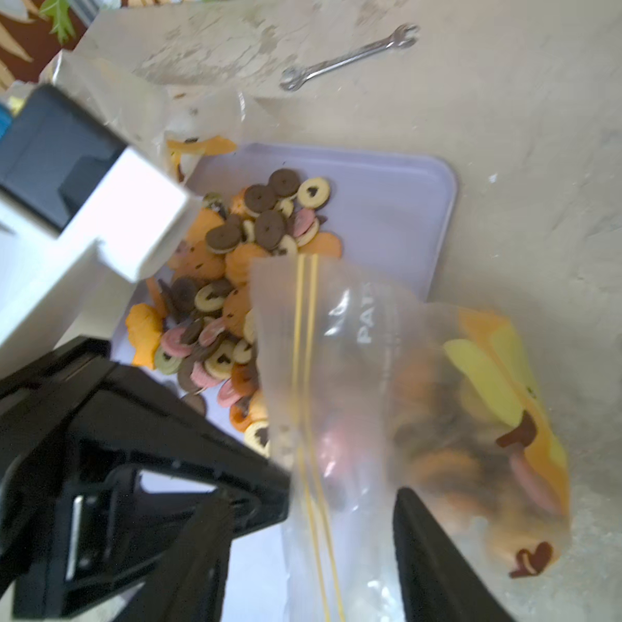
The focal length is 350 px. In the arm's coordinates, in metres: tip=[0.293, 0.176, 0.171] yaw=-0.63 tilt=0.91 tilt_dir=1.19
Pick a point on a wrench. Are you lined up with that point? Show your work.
Wrench: pixel (296, 76)
Going straight down, the gripper lands at: (383, 488)
Error right in the image ≈ -0.067 m
Error up in the image ≈ 0.393 m
Image right, in the arm's axes = (cos(yaw), sin(yaw)) = (cos(-0.63), sin(-0.63)) = (0.808, -0.589)
Image up, in the arm's axes = (-sin(yaw), cos(yaw)) = (0.589, 0.808)
Move = error right × image right + error up × image up = -0.067 × (0.808, -0.589) + 0.393 × (0.589, 0.808) = (0.177, 0.357) m
Target = tip + move = (0.293, 0.176) + (0.177, 0.357) = (0.470, 0.533) m
Length of the move = √(0.177² + 0.357²) = 0.398 m
Lined up (within 0.02 m)? 0.398 ≥ 0.02, so no
